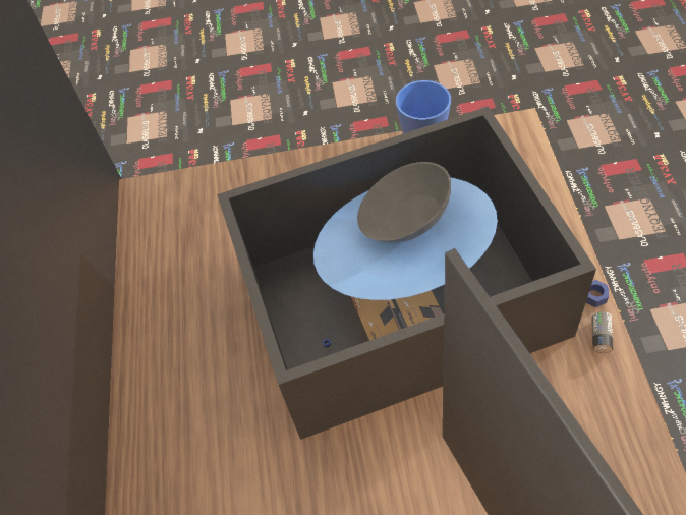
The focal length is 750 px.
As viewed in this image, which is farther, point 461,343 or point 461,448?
point 461,448

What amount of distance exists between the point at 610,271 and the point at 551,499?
144.5 cm

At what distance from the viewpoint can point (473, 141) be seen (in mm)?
1094

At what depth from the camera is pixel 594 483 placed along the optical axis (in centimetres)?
44.7

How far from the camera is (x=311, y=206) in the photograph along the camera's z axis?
108.6 cm

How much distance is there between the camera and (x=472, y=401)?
634mm

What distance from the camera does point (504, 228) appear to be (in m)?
1.131

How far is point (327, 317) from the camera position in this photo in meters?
1.090

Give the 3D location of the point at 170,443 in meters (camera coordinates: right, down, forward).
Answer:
(-0.229, 0.246, 1.009)

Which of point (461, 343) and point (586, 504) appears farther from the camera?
point (461, 343)

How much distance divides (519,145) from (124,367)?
28.01 inches

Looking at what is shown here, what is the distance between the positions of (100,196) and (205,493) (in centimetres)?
48.4

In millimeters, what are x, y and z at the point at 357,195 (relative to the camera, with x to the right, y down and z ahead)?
(22, -90, 1102)

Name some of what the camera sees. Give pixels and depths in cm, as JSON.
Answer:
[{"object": "plate", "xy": [406, 260], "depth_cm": 96.4}, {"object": "nut", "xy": [602, 290], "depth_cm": 106.0}, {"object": "bowl", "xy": [405, 203], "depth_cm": 103.6}, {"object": "battery", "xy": [602, 333], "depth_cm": 100.5}]

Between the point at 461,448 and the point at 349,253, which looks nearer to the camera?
the point at 461,448

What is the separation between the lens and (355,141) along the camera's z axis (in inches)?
50.44

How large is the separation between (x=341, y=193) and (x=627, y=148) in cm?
131.2

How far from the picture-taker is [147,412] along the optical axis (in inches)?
40.85
